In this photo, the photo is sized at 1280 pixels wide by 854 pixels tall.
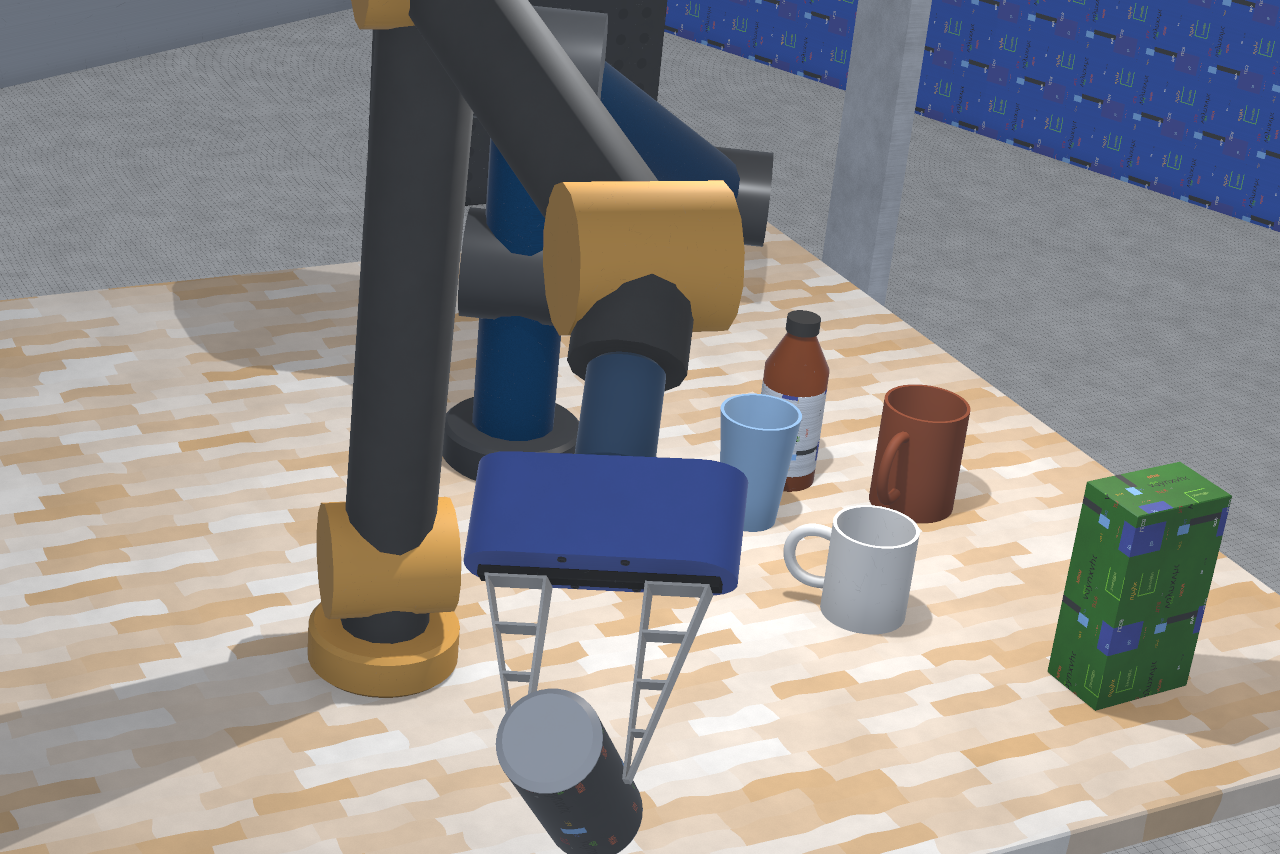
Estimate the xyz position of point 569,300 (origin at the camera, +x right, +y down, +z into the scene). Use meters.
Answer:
(-0.039, -0.070, 1.242)

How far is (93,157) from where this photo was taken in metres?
4.969

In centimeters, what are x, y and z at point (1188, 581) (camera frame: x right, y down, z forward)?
(42.4, 11.9, 172.3)

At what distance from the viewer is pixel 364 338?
1541mm

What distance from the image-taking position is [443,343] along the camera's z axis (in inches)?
60.86

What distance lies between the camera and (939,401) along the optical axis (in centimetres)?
200.5

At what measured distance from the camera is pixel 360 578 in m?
1.622

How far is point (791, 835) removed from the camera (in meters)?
1.559

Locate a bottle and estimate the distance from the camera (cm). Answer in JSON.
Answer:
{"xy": [801, 388], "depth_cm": 196.6}

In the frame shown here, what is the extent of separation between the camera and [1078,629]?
173.8 cm

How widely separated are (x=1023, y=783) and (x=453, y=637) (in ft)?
1.435

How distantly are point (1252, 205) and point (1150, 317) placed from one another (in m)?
0.732

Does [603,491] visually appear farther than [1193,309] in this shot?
No

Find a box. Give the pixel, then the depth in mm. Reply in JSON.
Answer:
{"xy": [1138, 584], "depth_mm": 1693}

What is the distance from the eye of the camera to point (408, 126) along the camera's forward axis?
143.8cm

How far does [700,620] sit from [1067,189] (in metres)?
4.376

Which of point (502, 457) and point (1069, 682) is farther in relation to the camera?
point (1069, 682)

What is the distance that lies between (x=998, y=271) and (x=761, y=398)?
301.4cm

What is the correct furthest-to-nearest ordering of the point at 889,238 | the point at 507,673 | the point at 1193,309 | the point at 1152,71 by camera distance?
the point at 1152,71 → the point at 1193,309 → the point at 889,238 → the point at 507,673
